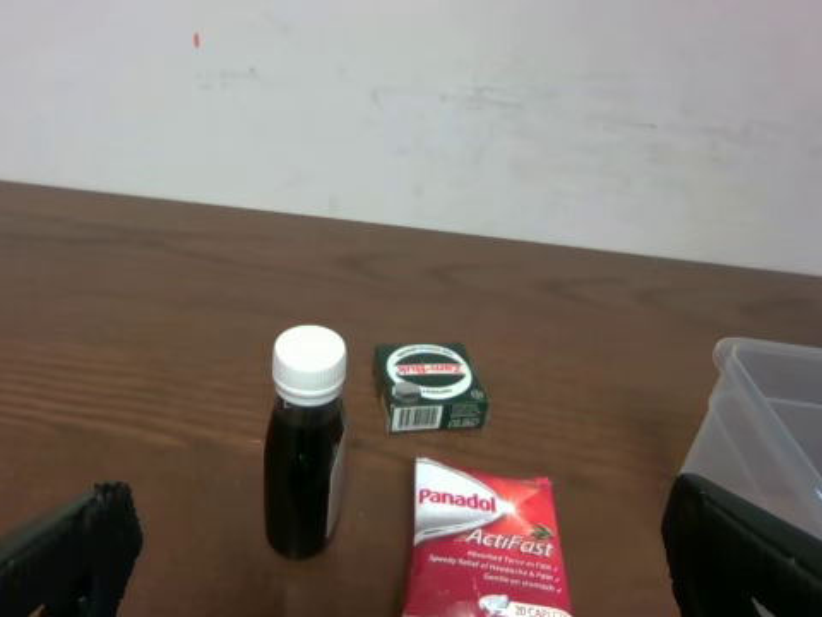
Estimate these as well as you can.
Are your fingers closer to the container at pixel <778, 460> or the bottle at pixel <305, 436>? the bottle
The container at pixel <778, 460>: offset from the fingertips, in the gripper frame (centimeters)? 16.9cm right, 9.0cm down, 11.4cm forward
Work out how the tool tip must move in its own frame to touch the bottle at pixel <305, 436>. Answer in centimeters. 3.3cm left, 7.5cm down, 11.2cm forward
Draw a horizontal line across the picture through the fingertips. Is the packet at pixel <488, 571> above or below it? below
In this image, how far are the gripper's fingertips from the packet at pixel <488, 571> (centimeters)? about 16.5cm
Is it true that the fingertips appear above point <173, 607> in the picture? yes
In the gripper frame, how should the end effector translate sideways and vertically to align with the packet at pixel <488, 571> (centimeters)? 4.3cm right, 13.0cm down
